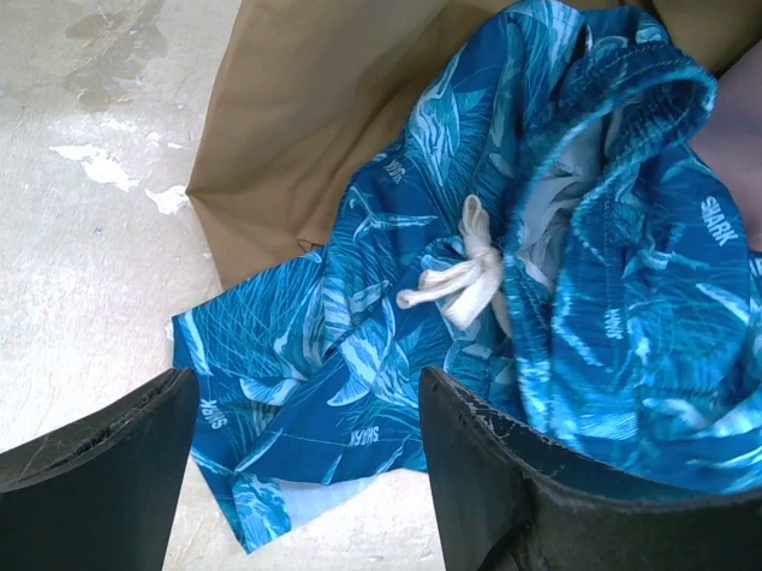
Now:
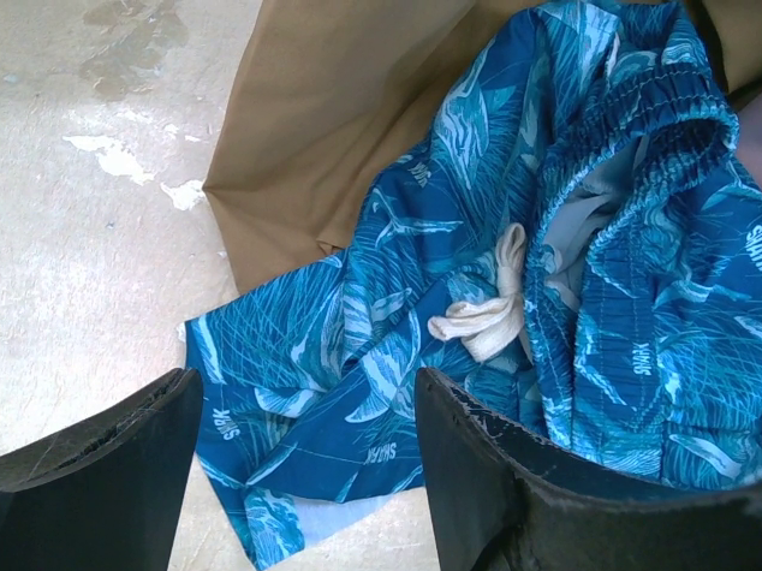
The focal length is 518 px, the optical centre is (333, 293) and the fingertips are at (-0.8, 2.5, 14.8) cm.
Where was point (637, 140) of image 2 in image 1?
[609, 119]
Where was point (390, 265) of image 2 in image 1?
[367, 258]
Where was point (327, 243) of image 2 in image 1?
[306, 241]
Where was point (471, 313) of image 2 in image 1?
[437, 279]
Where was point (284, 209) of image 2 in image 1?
[264, 210]
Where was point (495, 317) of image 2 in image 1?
[465, 278]
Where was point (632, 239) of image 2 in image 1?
[607, 210]
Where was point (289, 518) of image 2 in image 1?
[275, 502]
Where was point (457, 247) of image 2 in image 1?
[430, 240]
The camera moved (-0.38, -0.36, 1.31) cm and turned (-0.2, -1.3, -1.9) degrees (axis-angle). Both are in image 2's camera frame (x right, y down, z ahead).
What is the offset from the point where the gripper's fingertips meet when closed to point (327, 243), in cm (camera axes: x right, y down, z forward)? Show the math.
Same point in image 1: (306, 241)
Lens distortion: small
Corrected for the turn = (306, 241) rotated by (0.2, 1.3, 1.9) degrees = (320, 239)
Shift in x = 320 - 327 = -7 px, too small to triangulate
Depth ≈ 26.6 cm
Right of the camera = (x - centre x) × depth / focal length = (327 - 333) × 26.6 / 518 = -0.3 cm
Down from the camera = (y - centre y) × depth / focal length = (243 - 293) × 26.6 / 518 = -2.6 cm
From the fingertips = (right, down, depth) - fingertips = (-0.3, -2.6, 26.6) - (-0.8, 2.5, 14.8) = (0.5, -5.1, 11.8) cm
Between the fingers? no
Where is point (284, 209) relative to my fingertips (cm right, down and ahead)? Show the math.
Same point in image 1: (264, 210)
Lens distortion: small
Corrected for the turn = (264, 210) rotated by (0.2, 1.3, 1.9) degrees = (279, 206)
Shift in x = 279 - 284 = -5 px, too small to triangulate
Depth ≈ 26.2 cm
Right of the camera = (x - centre x) × depth / focal length = (284 - 333) × 26.2 / 518 = -2.5 cm
Down from the camera = (y - centre y) × depth / focal length = (209 - 293) × 26.2 / 518 = -4.2 cm
From the fingertips = (right, down, depth) - fingertips = (-2.5, -4.2, 26.2) - (-0.8, 2.5, 14.8) = (-1.7, -6.7, 11.4) cm
Between the fingers? no
